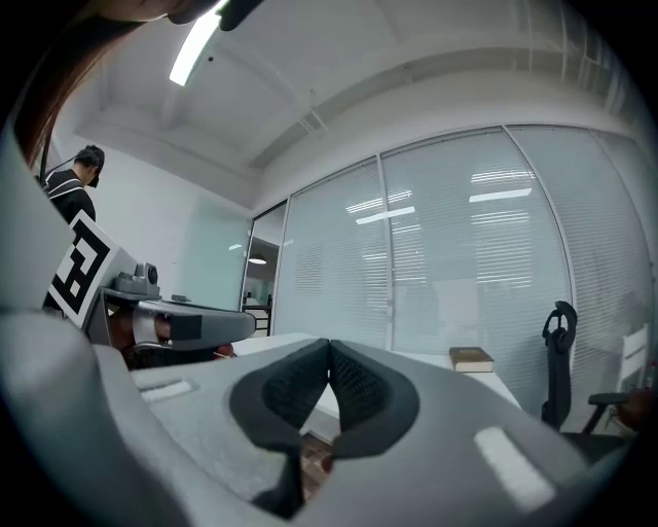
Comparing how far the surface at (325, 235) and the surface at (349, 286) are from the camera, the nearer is the surface at (349, 286).
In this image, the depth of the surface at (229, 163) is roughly 6.5 feet.
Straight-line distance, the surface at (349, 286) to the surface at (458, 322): 2.3 feet.
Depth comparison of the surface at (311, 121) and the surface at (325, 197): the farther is the surface at (311, 121).
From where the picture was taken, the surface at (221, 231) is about 6.0 feet away.
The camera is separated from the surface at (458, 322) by 2.1 feet.
